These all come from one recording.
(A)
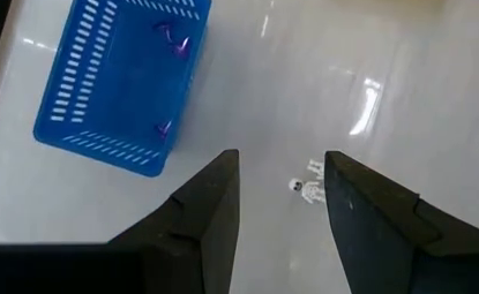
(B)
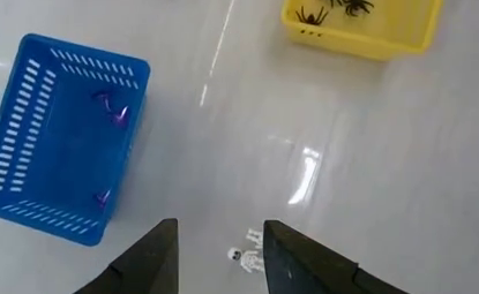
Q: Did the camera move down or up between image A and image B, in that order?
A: up
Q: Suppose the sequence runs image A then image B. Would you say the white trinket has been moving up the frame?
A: no
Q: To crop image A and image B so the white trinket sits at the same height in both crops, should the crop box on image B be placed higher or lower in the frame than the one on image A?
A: lower
